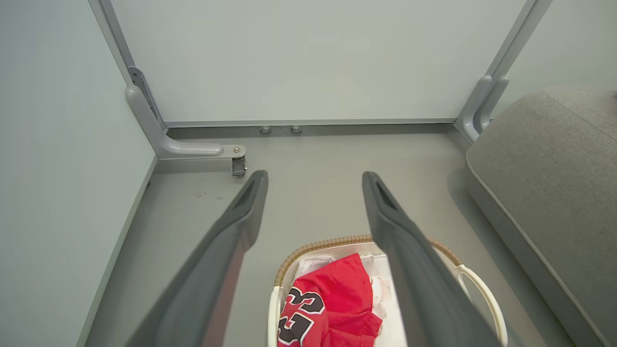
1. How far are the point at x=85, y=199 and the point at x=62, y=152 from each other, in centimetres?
approx. 7.8 centimetres
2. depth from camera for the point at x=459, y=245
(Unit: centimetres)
approx. 54.5 centimetres
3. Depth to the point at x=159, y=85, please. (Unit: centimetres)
approx. 56.9 centimetres
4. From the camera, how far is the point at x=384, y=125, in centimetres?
approx. 86.0 centimetres
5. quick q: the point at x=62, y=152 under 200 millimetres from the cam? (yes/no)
no
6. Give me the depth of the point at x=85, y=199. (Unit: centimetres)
approx. 33.4 centimetres
